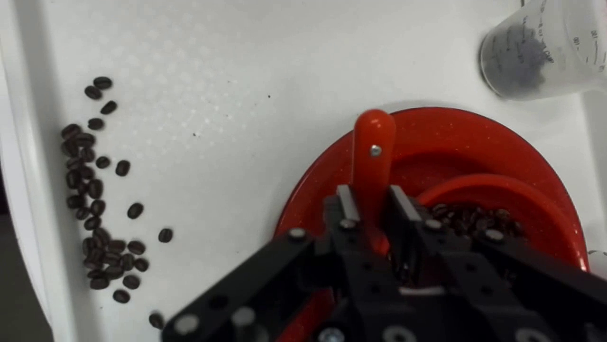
(1) what depth is the red spoon handle @ 374,136 at
Solution: Somewhere near 150 mm.
(2) Point 59,175 — depth?
Solution: 222 mm or so.
(3) Depth to point 68,200, please.
Solution: The camera is 224 mm from point 68,200.
(4) Estimate how far from the lens point 166,293 is.
Solution: About 240 mm.
(5) So how far away from us is point 533,85 in this picture?
Solution: Looks like 249 mm.
